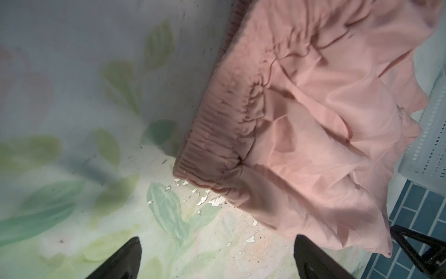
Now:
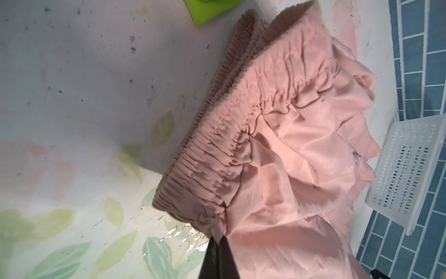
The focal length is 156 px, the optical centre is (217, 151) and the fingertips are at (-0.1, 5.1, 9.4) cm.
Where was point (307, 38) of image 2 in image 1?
out of view
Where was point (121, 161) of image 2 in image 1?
[110, 82]
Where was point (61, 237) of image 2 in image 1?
[48, 171]
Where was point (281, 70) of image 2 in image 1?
out of view
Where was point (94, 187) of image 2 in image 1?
[81, 115]
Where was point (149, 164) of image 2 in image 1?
[146, 92]
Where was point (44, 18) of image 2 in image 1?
out of view
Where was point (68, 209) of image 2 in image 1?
[50, 137]
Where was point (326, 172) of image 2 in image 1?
[360, 127]
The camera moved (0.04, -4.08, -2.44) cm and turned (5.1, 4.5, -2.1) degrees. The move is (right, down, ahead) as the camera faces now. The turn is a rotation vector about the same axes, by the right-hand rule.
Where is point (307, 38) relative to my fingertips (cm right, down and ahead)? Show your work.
In image 1: out of view, so can't triangulate
Depth: about 10.6 cm
Right of the camera: about 6.1 cm
Down from the camera: about -7.2 cm
From the fingertips = (right, down, depth) - fingertips = (6.1, -7.2, 10.6) - (-0.1, 5.1, 9.4) = (6.2, -12.3, 1.2) cm
Would closing now pinch that exact spot? no
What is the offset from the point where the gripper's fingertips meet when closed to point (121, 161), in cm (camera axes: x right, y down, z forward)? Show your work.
In image 1: (110, 82)
Lens distortion: small
With the camera's turn undone = (110, 82) rotated by (-5.1, -4.5, 2.1) degrees = (98, 90)
Disparity in y = 90 - 161 = -71 px
Pixels from centre = 90 - 151 = -61 px
Depth = (focal length * move down - pixels from centre * move ahead) / disparity = (156 * (-4.08) - (-61) * (-2.44)) / (-71) = (-636.48 - 148.84) / (-71) = -785.32 / (-71) = 11.1 cm
Right of the camera = (x - centre x) * depth / focal length = (121 - 217) * 11.1 / 156 = -6.8 cm
Down from the camera = (y - centre y) * depth / focal length = (161 - 151) * 11.1 / 156 = 0.7 cm
From the fingertips = (right, down, depth) - fingertips = (-6.8, 0.7, 11.1) - (-0.1, 5.1, 9.4) = (-6.7, -4.4, 1.7) cm
Would closing now pinch that exact spot? no
